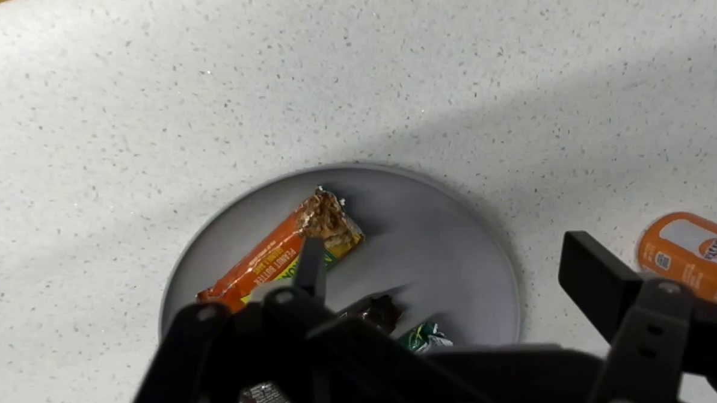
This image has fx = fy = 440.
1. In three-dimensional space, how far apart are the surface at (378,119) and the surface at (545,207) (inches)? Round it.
Roughly 6 in
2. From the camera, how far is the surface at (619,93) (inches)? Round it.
Roughly 12 in
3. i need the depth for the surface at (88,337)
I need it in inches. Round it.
Roughly 13 in
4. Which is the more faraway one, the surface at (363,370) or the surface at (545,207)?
The surface at (545,207)
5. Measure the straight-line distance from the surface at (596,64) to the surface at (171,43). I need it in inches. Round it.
Roughly 11 in
